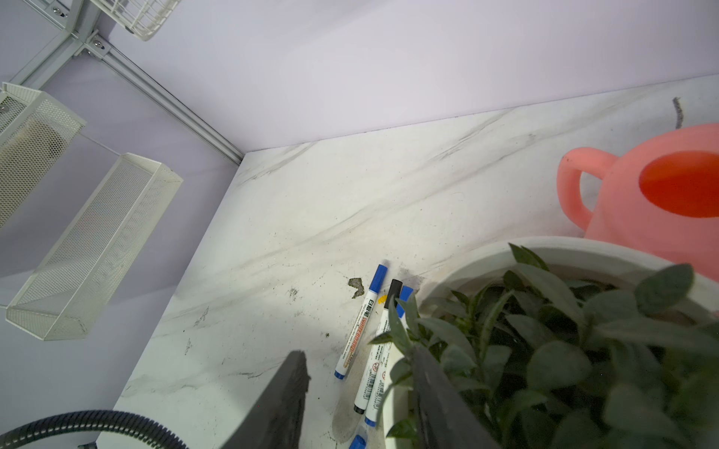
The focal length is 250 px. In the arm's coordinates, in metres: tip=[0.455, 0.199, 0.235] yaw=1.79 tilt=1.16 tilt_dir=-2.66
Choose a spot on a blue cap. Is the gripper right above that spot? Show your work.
Blue cap: at (378, 279)
Spot straight below the gripper: (465, 390)
Error right in the image ≈ -0.079 m
Error up in the image ≈ 0.116 m
Image right, in the arm's axes = (cos(yaw), sin(yaw)) = (cos(1.79), sin(1.79)) = (-0.217, 0.976)
Image up, in the arm's axes = (-sin(yaw), cos(yaw)) = (-0.976, -0.217)
Move = error right × image right + error up × image up = -0.079 × (-0.217, 0.976) + 0.116 × (-0.976, -0.217) = (-0.096, -0.102) m
Target = tip + move = (0.455, 0.199) + (-0.096, -0.102) = (0.359, 0.097) m
Distance to move = √((-0.096)² + (-0.102)²) = 0.140 m
Lined up (within 0.02 m)? 0.140 ≥ 0.02, so no
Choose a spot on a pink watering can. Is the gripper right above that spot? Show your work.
Pink watering can: at (642, 188)
Spot straight below the gripper: (465, 390)
Error right in the image ≈ 0.144 m
Error up in the image ≈ 0.084 m
Image right, in the arm's axes = (cos(yaw), sin(yaw)) = (cos(1.79), sin(1.79)) = (-0.217, 0.976)
Image up, in the arm's axes = (-sin(yaw), cos(yaw)) = (-0.976, -0.217)
Move = error right × image right + error up × image up = 0.144 × (-0.217, 0.976) + 0.084 × (-0.976, -0.217) = (-0.113, 0.122) m
Target = tip + move = (0.455, 0.199) + (-0.113, 0.122) = (0.342, 0.321) m
Distance to move = √((-0.113)² + 0.122²) = 0.166 m
Lined up (within 0.02 m)? 0.166 ≥ 0.02, so no
